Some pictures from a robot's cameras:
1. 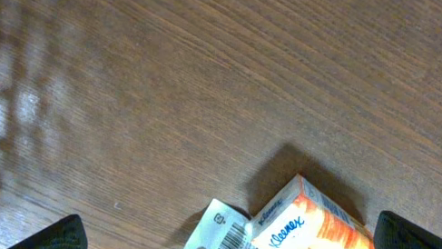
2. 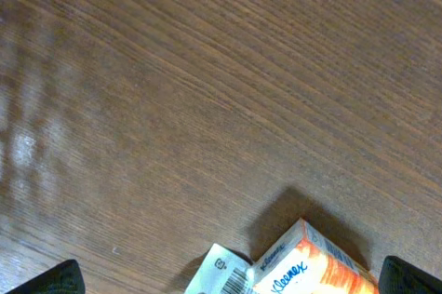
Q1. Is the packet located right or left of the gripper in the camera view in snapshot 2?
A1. right

